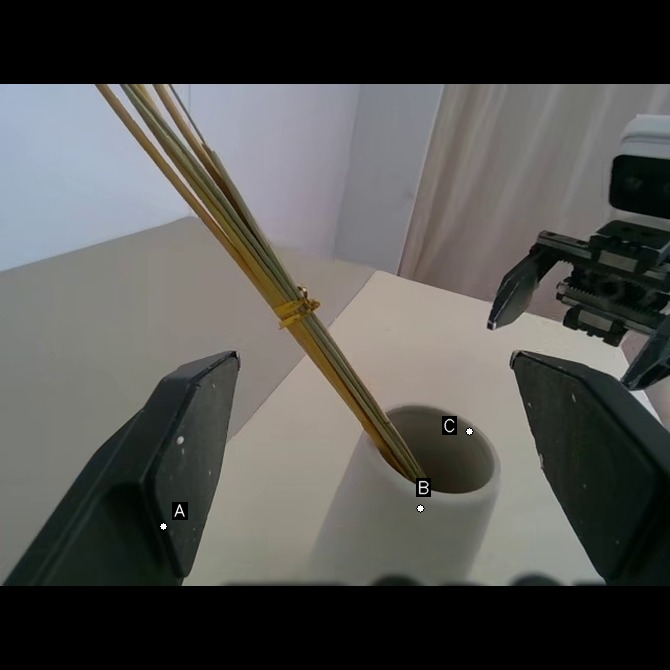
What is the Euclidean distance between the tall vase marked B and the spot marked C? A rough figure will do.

~48 mm

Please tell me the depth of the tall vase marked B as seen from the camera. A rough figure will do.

~148 mm

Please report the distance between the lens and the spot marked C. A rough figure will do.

~181 mm

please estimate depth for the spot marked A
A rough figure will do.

~63 mm

